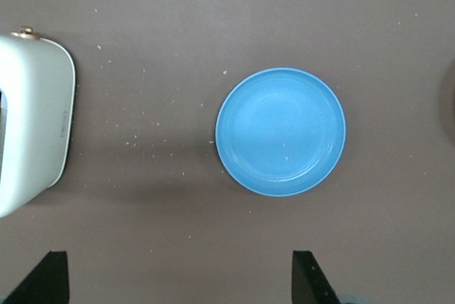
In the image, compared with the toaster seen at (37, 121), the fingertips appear lower.
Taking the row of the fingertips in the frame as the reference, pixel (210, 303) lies below it.
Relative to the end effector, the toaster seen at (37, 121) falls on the left.
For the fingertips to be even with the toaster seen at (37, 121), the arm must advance 300 mm.
